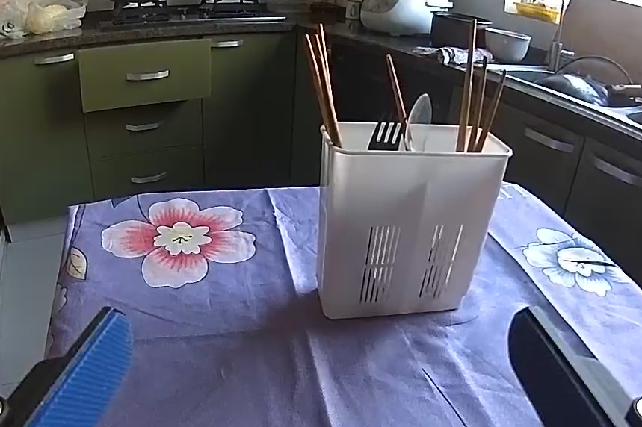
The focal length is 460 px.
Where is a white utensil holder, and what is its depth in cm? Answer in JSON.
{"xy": [404, 219], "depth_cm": 34.4}
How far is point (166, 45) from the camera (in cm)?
148.6
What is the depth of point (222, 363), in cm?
33.1
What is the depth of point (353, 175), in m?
0.32
